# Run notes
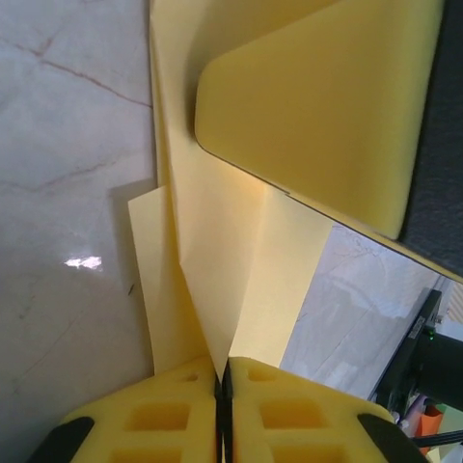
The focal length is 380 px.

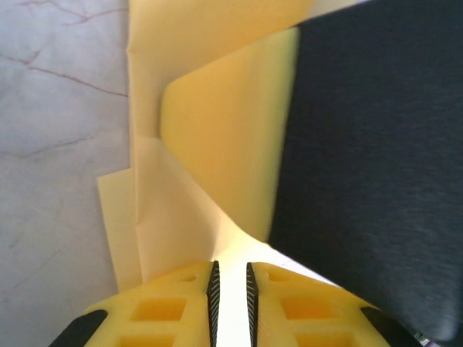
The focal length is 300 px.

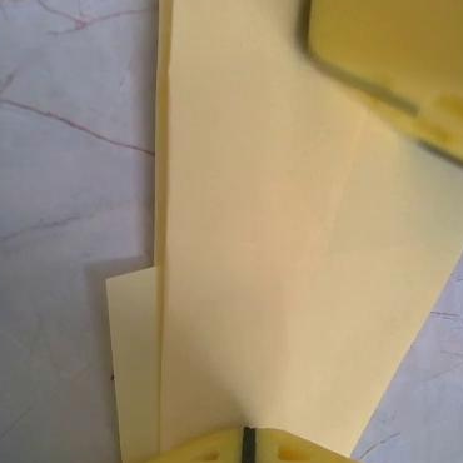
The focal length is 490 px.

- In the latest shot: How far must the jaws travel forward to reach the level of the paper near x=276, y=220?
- 0.6 inches
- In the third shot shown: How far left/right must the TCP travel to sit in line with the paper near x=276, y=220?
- right by 0.2 inches
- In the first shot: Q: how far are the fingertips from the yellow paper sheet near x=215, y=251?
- 1.2 inches
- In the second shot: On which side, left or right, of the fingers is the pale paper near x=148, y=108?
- left
